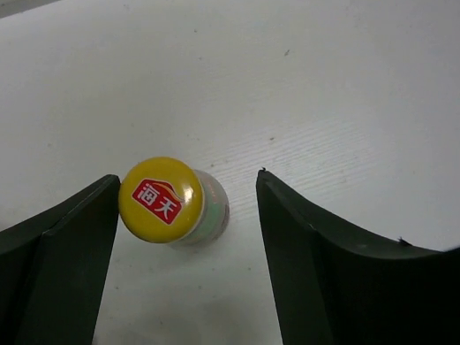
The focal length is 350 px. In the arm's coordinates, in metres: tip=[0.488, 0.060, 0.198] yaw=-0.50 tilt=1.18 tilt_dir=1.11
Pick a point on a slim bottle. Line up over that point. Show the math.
Slim bottle: at (162, 201)
Where the gripper would land: (187, 181)
Gap right in the picture ≈ -0.007 m
Gap up in the picture ≈ -0.010 m
Picture right, in the arm's axes = (cos(yaw), sin(yaw)) = (cos(-0.50), sin(-0.50)) = (0.878, -0.479)
Picture up, in the arm's axes = (-sin(yaw), cos(yaw)) = (0.479, 0.878)
Move = gap right × picture right + gap up × picture up = -0.007 × (0.878, -0.479) + (-0.010) × (0.479, 0.878) = (-0.011, -0.005) m
Target = tip + move = (0.488, 0.060) + (-0.011, -0.005) = (0.477, 0.055) m
Length of the move = √((-0.011)² + (-0.005)²) = 0.012 m
Already lined up (within 0.02 m)? 0.012 < 0.02, so yes
